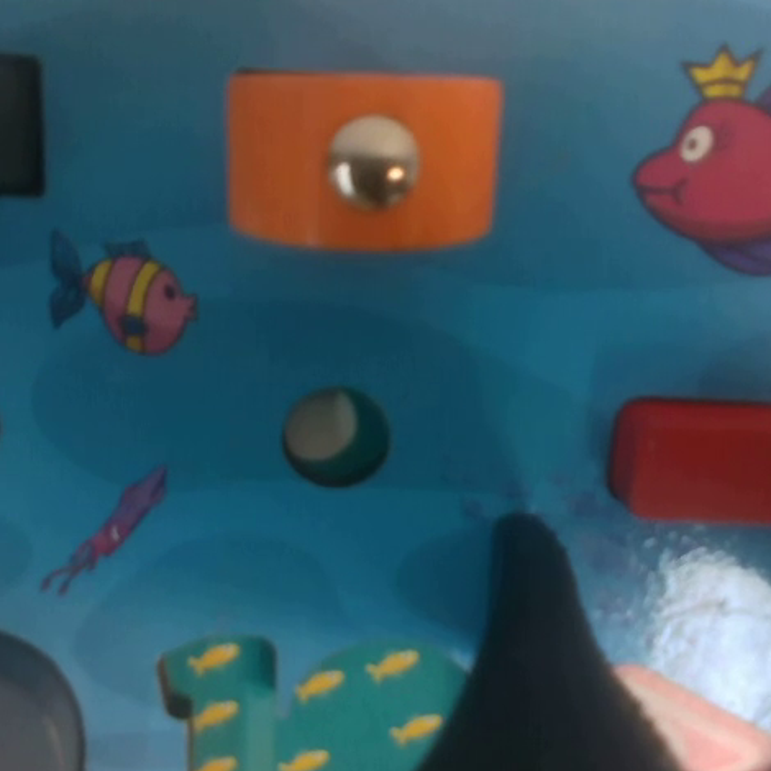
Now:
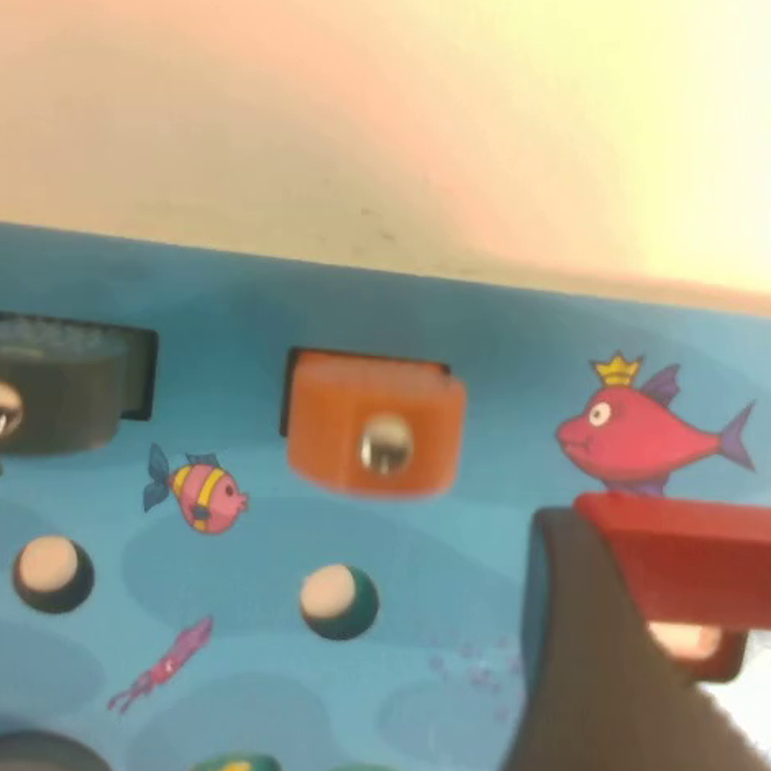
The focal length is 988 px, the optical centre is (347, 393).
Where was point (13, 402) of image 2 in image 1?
out of view
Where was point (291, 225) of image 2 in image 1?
out of view
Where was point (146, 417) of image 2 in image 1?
[38, 192]
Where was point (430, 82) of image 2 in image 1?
out of view
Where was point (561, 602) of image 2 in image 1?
on the gripper
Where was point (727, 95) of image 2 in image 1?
out of view
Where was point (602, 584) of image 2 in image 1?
on the gripper
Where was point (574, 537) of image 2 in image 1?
on the gripper
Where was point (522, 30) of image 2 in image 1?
out of view
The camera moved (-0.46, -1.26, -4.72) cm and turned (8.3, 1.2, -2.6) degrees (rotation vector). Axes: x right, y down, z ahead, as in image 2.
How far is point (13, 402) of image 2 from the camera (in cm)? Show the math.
Same point in image 1: out of view, so can't triangulate
Depth ≈ 13.0 cm
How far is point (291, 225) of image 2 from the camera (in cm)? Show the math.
Same point in image 1: out of view, so can't triangulate
Depth ≈ 16.0 cm
